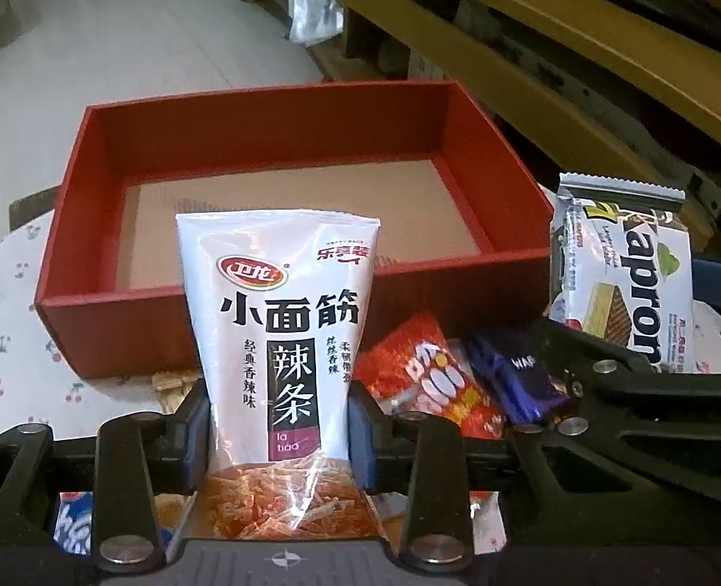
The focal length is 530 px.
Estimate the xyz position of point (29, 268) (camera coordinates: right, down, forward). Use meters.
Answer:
(-0.228, -0.016, 0.313)

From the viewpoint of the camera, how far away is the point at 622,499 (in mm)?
70

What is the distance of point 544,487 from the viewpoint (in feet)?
0.253

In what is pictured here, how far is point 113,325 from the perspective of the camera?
238 millimetres

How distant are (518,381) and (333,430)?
0.162 metres

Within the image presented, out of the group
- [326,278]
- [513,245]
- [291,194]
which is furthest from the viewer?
[291,194]

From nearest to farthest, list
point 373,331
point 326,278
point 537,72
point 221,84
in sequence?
point 326,278
point 373,331
point 537,72
point 221,84

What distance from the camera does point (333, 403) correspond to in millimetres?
142

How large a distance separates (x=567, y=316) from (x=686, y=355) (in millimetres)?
53

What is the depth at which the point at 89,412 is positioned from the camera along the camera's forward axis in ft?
0.841

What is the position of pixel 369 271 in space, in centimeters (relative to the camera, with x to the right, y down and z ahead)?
(0.3, -0.7, 17.4)

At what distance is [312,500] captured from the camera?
4.82 inches

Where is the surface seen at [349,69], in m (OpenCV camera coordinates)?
(-0.011, -0.391, 0.869)

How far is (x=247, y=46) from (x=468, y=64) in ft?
2.829

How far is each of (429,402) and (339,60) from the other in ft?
2.598

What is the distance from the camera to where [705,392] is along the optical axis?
10.0 cm

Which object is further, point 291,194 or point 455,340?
point 291,194

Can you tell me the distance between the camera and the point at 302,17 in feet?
3.100

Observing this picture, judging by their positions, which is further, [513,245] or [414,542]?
[513,245]

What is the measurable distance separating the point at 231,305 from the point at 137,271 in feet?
0.652

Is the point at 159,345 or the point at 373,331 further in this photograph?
the point at 373,331

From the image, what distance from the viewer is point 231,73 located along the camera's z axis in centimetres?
110.9

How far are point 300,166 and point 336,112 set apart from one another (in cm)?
5.3
